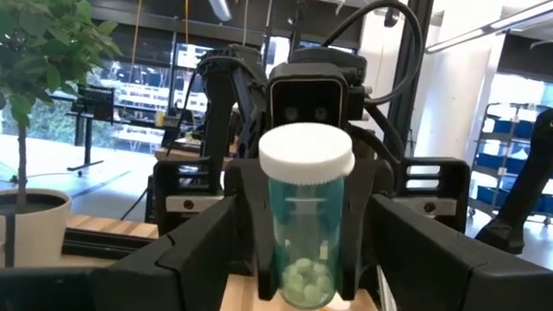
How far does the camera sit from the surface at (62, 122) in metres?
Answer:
3.8 meters.
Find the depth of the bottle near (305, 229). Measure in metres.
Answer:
0.1 meters.
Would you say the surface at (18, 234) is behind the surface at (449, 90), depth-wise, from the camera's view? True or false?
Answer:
False.
